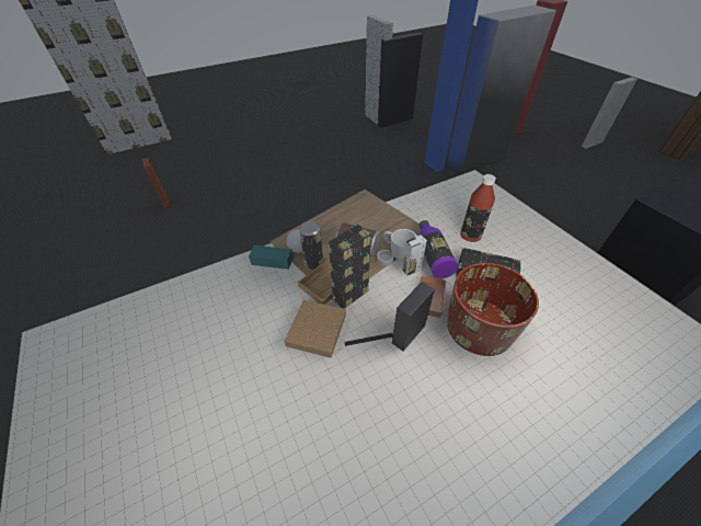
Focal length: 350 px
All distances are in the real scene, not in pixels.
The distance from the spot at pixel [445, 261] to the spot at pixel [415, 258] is 7.4 centimetres.
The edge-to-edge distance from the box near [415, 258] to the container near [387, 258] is 3.8 centimetres.
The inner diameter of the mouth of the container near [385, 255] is 3.9 centimetres.
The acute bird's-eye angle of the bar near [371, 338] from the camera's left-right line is 12°.
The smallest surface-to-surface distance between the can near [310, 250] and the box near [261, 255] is 3.8 centimetres.
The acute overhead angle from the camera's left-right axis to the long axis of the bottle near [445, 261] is 81°.
